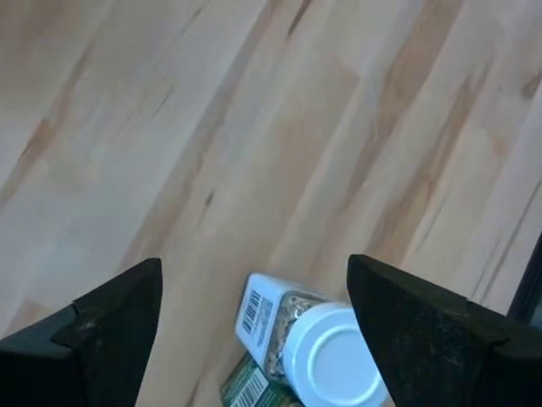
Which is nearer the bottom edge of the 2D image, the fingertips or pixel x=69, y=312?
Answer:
Pixel x=69, y=312 is closer to the bottom edge than the fingertips.
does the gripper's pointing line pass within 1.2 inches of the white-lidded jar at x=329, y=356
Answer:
No.
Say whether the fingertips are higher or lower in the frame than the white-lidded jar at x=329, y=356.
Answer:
The fingertips are higher in the frame.
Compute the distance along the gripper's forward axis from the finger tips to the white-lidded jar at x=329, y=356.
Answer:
Around 0.8 inches forward.
